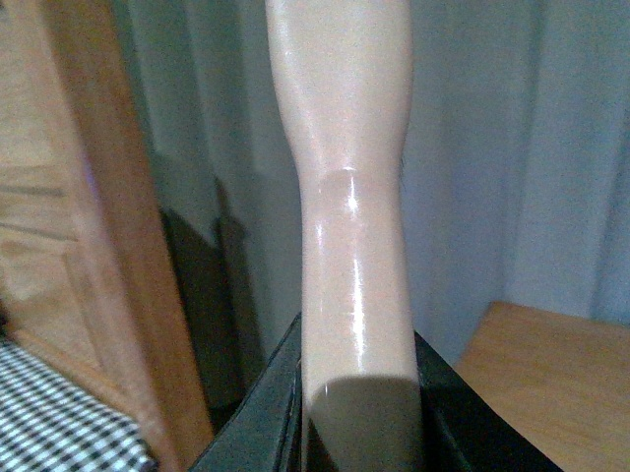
The estimated depth of the wooden counter at (551, 383) from the camera is 521mm.
Behind the spot at (316, 412), at a greater camera distance, sits the spot at (219, 197), by 759mm.
Depth comparison of the spot at (406, 292) and the spot at (489, 90): the farther is the spot at (489, 90).
